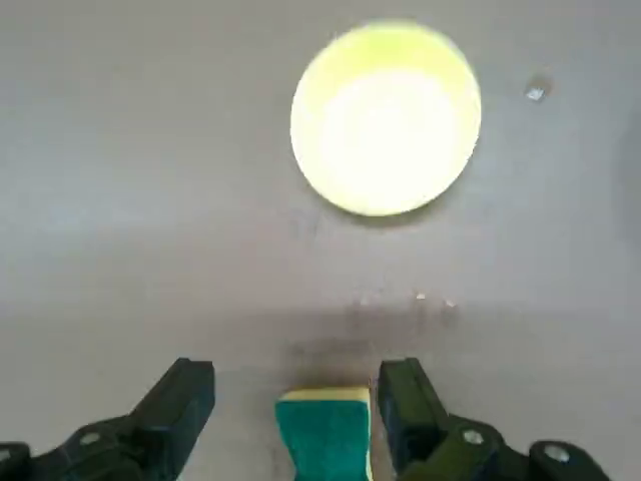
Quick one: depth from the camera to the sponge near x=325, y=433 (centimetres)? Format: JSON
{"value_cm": 26}
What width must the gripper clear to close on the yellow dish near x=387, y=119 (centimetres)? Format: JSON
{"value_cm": 12}
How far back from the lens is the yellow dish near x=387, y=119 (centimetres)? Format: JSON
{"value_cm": 28}
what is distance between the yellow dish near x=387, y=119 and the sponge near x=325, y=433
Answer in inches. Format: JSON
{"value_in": 9}
